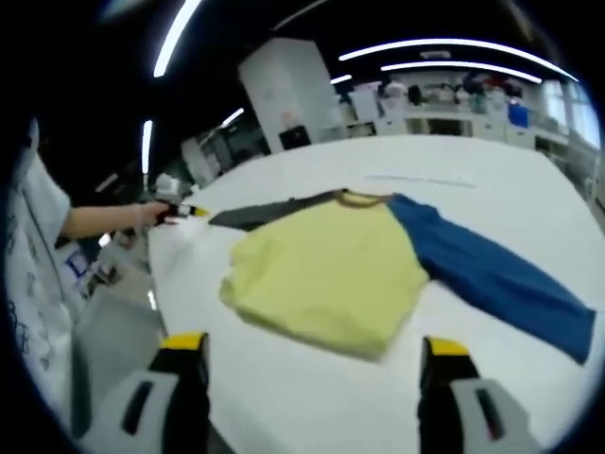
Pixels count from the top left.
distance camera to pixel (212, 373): 0.187 m
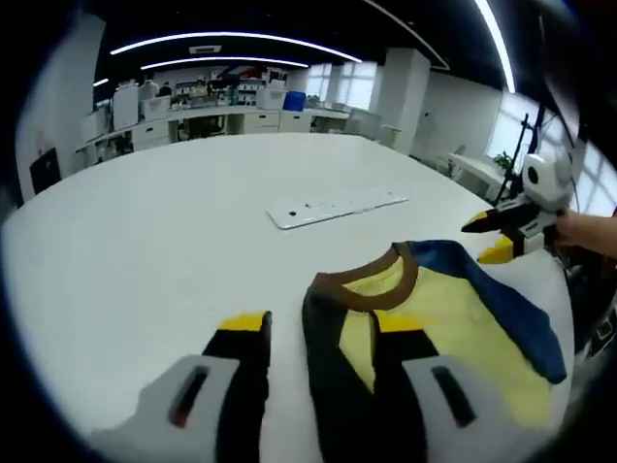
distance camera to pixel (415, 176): 0.582 m
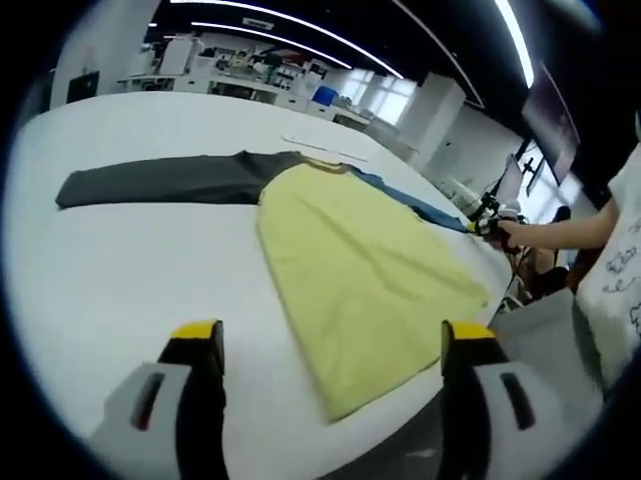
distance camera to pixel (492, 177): 3.631 m
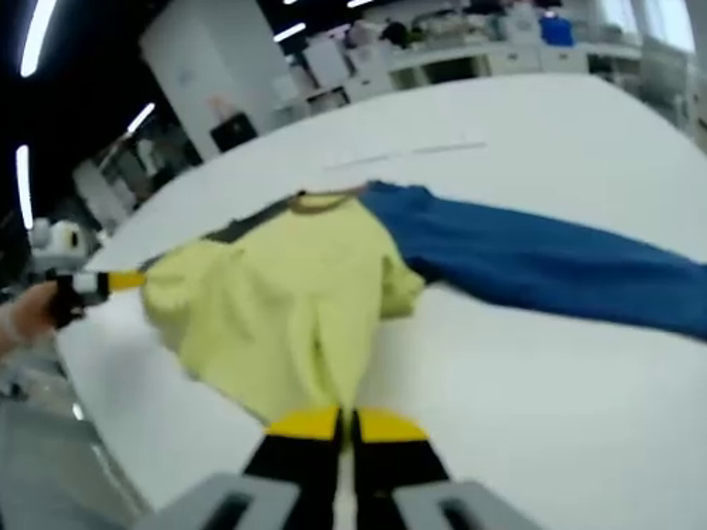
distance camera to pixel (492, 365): 0.172 m
